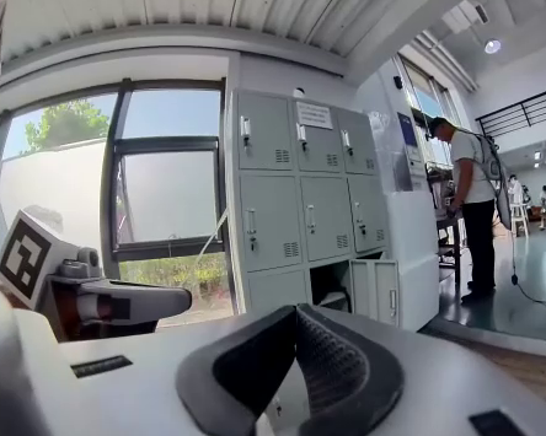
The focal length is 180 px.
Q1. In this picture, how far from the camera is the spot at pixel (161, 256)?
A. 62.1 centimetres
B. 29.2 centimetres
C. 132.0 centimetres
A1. C.

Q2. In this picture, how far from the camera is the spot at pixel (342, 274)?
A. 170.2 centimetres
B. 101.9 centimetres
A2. B.

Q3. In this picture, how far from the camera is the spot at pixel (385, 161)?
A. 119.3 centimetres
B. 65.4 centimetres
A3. A.

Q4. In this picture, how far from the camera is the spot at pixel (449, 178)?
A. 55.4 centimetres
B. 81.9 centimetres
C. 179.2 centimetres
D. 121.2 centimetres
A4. C.

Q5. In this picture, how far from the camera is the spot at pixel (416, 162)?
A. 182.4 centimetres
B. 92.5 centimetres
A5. A.

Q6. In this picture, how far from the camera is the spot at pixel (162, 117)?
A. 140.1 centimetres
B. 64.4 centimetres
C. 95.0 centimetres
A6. A.

